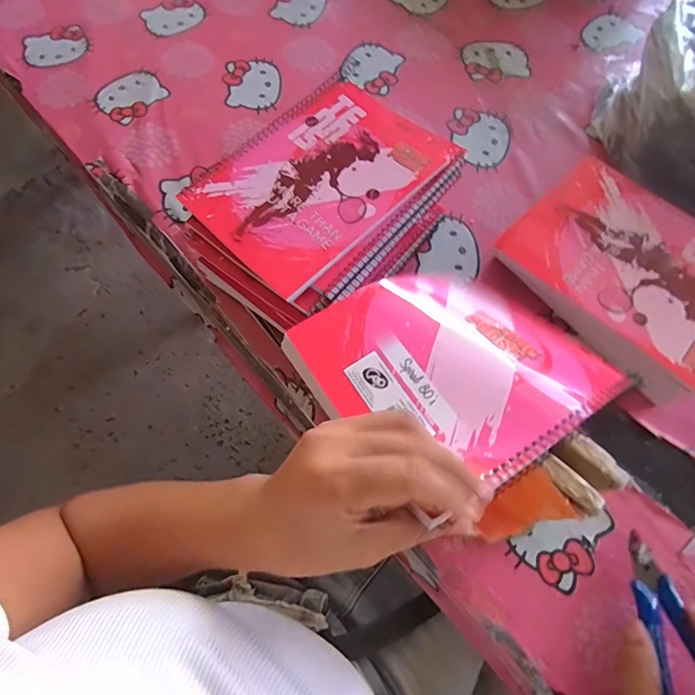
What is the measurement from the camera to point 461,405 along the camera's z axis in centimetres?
26.4

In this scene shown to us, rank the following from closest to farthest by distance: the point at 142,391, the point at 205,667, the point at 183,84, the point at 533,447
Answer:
the point at 205,667 → the point at 533,447 → the point at 183,84 → the point at 142,391

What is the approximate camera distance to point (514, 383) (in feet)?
0.889

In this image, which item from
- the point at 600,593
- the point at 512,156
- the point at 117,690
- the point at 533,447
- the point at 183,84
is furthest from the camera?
the point at 183,84

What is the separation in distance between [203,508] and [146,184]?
0.370m

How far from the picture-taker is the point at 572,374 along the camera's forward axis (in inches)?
11.28

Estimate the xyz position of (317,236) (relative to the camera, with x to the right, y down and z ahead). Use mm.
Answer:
(-25, -94, 370)

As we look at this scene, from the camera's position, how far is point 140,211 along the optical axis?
0.461 metres

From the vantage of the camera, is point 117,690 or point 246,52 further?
point 246,52

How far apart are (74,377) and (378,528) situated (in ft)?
4.512

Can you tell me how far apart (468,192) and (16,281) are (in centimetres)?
163.5

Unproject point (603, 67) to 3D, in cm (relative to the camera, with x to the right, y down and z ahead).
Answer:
(29.5, -32.3, 50.6)

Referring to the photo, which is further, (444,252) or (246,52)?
(246,52)

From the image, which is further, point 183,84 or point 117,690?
point 183,84

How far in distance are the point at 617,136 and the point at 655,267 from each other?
186 mm

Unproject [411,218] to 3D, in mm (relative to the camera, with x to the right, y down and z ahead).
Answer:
(56, -114, 386)

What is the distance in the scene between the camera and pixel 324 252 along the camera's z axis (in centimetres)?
36.3

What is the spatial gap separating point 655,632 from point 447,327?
0.251m

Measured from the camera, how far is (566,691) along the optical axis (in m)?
0.305

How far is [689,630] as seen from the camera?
298 mm

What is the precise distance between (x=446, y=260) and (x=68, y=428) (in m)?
1.279

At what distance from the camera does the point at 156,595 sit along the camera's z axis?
0.226 meters

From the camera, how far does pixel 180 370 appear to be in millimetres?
1329
